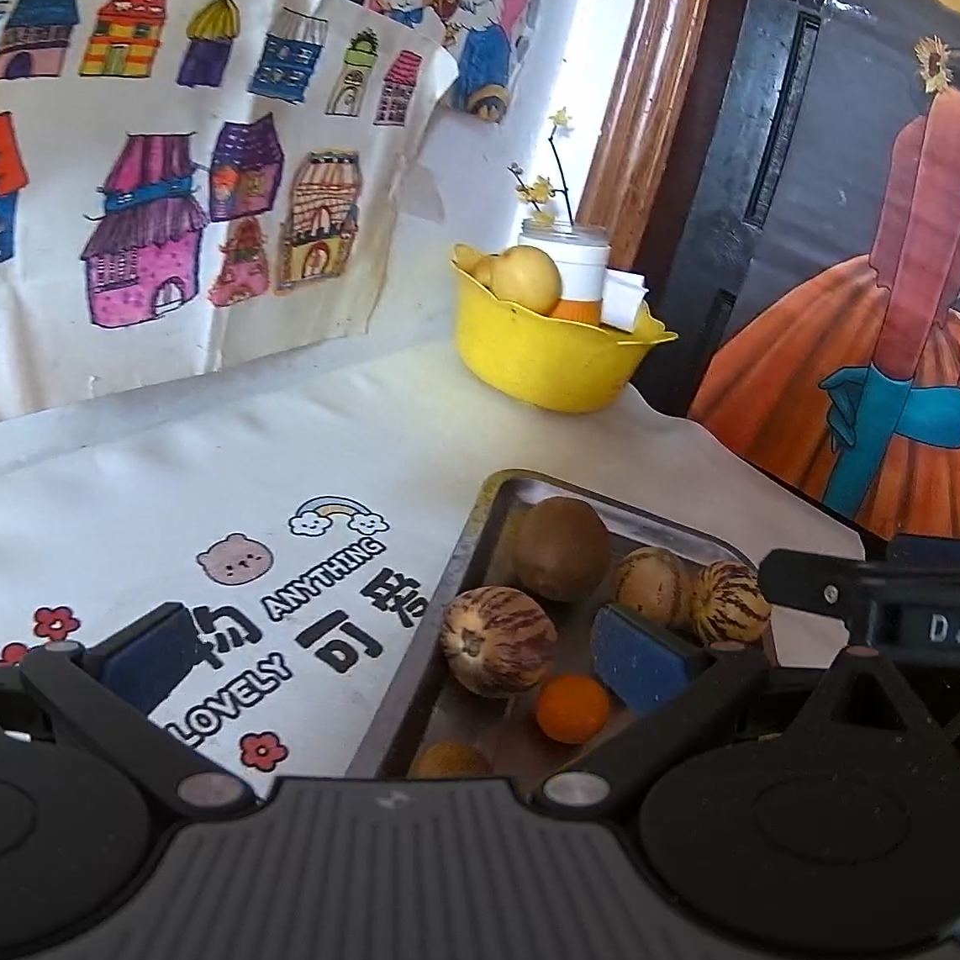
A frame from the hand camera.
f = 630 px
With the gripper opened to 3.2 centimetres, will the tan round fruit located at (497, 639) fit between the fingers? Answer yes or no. No.
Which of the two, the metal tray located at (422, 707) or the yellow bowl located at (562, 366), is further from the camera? yellow bowl
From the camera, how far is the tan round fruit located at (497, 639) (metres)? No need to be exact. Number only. 0.25
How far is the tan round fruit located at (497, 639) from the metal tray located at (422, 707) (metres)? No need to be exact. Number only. 0.04
